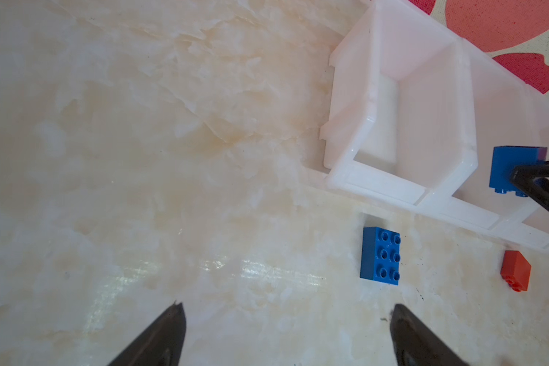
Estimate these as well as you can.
- If a perception system reported the blue lego near <381, 240>'s side relative to the gripper in the camera view with left and right swapped by a bug, which side would it report, right or left?
= left
- Packing a shelf left to right in the order shown in the photo, does the blue lego near <381, 240> go in after or before the small red brick near <515, 265>?
= before
- Is the small red brick near <515, 265> neither right of the centre nor in the exact middle of the photo?
= no
